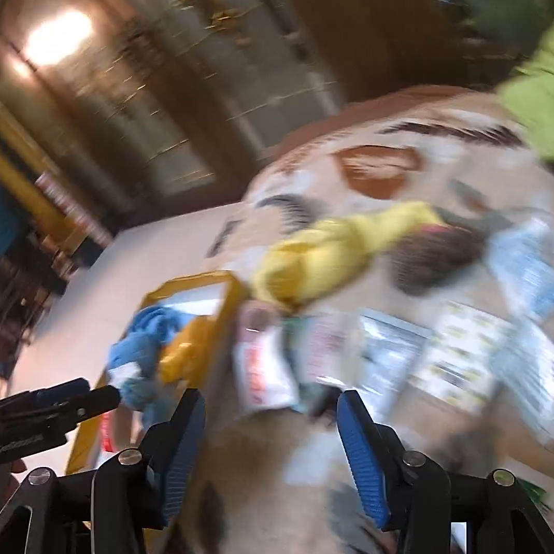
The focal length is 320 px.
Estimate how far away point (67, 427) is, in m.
0.162
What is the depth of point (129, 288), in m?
1.658
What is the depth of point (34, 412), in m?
0.162
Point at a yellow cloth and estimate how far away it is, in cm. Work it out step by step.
Pixel: (326, 254)
Endpoints: (327, 219), (357, 275)
Span in the image = sqrt((357 - 327)^2 + (275 - 219)^2) = 64 px
Physical span ≈ 5.8 cm
Distance from the camera = focal length * physical span / span in the image = 320 * 5.8 / 64 = 29.0 cm
